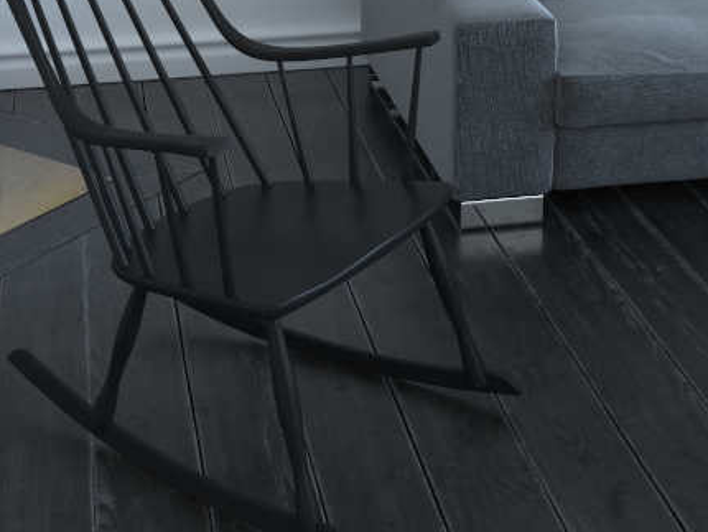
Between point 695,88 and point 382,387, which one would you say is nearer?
point 382,387

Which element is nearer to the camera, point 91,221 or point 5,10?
point 91,221

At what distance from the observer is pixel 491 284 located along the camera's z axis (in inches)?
117

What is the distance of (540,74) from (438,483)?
3.34ft

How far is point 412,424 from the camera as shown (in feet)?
8.27

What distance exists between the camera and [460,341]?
2519 millimetres

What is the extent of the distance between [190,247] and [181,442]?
0.35 metres

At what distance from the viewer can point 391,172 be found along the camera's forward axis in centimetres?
347

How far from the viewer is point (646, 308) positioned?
113 inches

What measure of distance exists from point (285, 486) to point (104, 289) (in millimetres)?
770

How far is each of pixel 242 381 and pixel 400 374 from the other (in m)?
0.28

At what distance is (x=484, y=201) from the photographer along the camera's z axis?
10.3 feet

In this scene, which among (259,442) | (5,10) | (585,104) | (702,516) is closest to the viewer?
(702,516)

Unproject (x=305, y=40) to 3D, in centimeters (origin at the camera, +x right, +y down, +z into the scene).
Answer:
(-14, -64, 410)

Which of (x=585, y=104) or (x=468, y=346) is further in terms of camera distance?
(x=585, y=104)

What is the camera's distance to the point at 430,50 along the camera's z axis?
3.18 metres

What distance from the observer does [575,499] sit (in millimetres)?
2329

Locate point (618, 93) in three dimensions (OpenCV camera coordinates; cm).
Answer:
(56, -36, 304)

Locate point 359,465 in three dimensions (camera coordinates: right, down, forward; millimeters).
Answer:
(10, 315, 2418)

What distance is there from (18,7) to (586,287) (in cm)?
130

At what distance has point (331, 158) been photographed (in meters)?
3.55

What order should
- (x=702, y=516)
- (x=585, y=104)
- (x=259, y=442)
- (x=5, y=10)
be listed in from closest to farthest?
(x=702, y=516), (x=259, y=442), (x=585, y=104), (x=5, y=10)

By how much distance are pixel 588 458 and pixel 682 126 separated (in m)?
1.01
